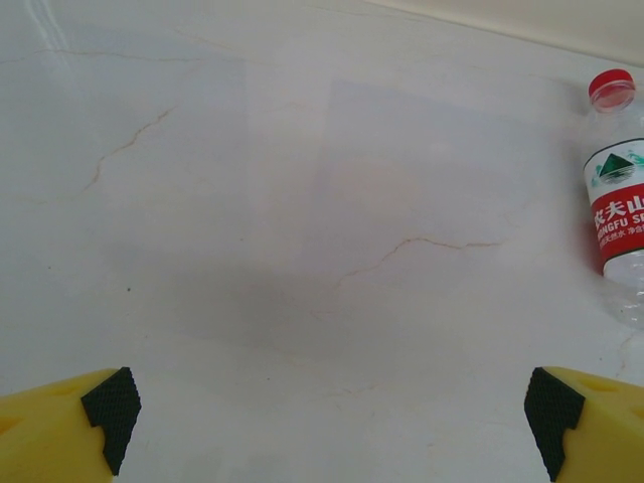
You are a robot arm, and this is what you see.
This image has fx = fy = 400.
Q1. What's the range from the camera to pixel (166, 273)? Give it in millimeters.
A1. 241

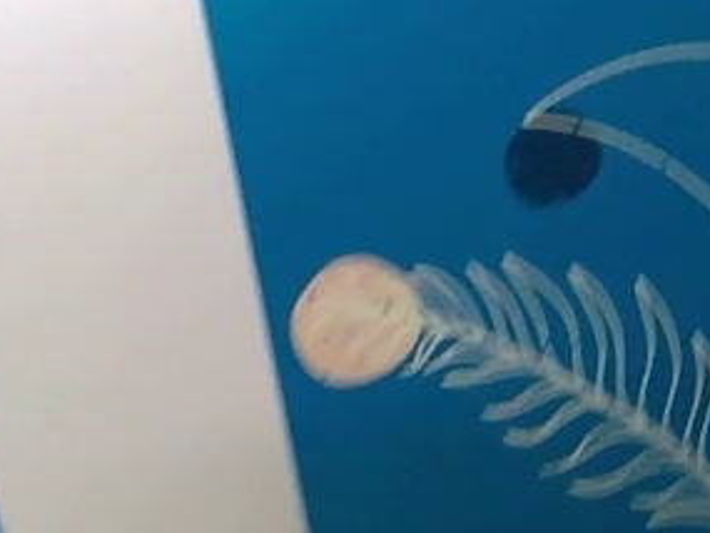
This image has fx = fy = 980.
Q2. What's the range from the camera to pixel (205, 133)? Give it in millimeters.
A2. 356

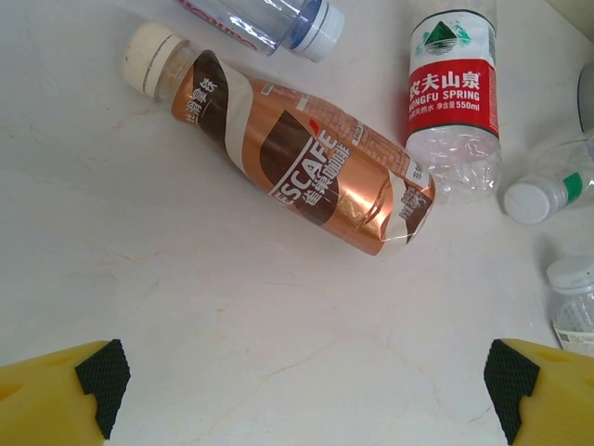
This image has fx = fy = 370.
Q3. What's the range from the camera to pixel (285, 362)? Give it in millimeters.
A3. 199

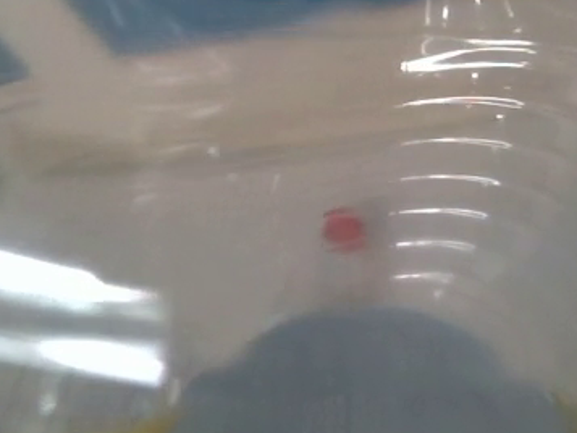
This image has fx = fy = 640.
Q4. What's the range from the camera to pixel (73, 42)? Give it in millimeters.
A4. 637

